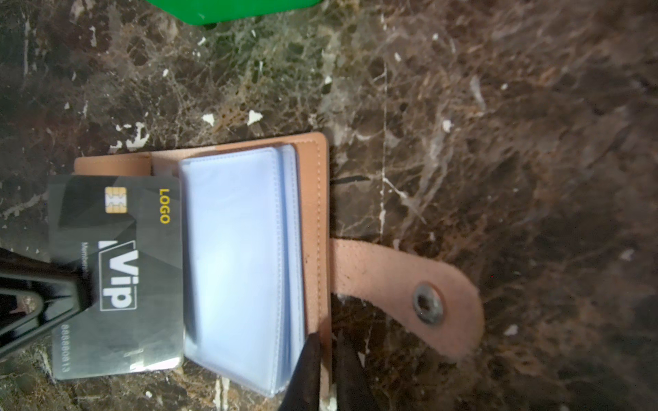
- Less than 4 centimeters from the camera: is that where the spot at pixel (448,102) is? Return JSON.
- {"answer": false}
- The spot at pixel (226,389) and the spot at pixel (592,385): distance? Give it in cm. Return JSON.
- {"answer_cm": 15.2}
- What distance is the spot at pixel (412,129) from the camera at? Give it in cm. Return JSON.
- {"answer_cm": 8.6}
